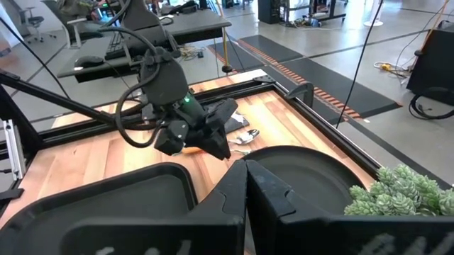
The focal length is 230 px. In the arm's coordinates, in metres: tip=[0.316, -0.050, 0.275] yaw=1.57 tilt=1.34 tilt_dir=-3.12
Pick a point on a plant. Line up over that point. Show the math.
Plant: at (406, 194)
Where the gripper would land: below the picture
Gap right in the picture: about 0.183 m
Gap up in the picture: about 0.095 m
Picture right, in the arm's axes = (cos(yaw), sin(yaw)) = (cos(1.57), sin(1.57)) = (0.001, 1.000)
Picture up, in the arm's axes = (-sin(yaw), cos(yaw)) = (-1.000, 0.001)
Move = gap right * picture right + gap up * picture up = 0.183 * (0.001, 1.000) + 0.095 * (-1.000, 0.001) = (-0.095, 0.183) m
Target = tip + move = (0.316, -0.050) + (-0.095, 0.183) = (0.221, 0.133) m
Distance to move = sqrt((-0.095)^2 + 0.183^2) = 0.206 m
Lined up already (within 0.02 m)? 0.206 >= 0.02, so no
